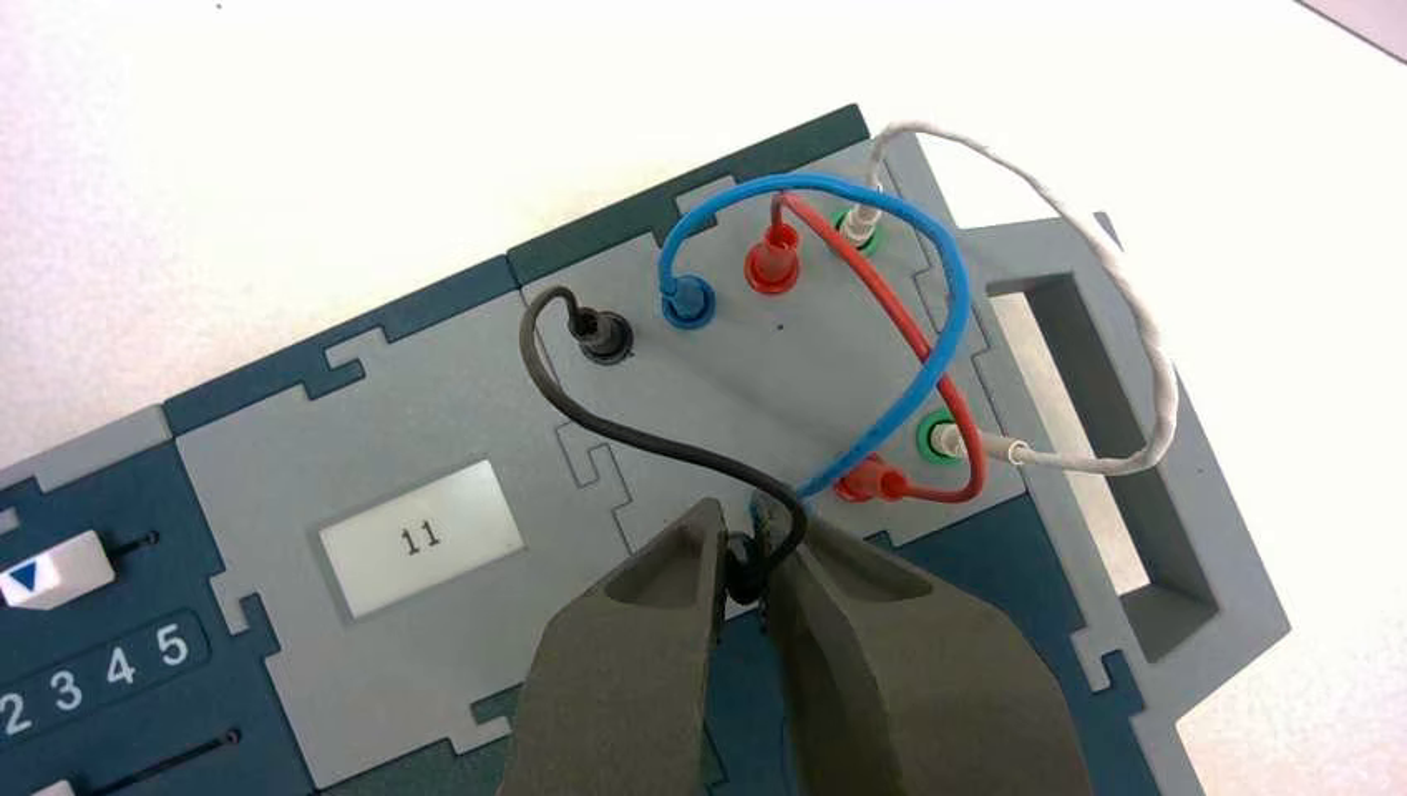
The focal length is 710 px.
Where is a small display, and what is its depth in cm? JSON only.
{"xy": [420, 533], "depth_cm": 18.5}
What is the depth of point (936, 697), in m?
0.071
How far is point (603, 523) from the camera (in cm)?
18.3
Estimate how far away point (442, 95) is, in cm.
25.6
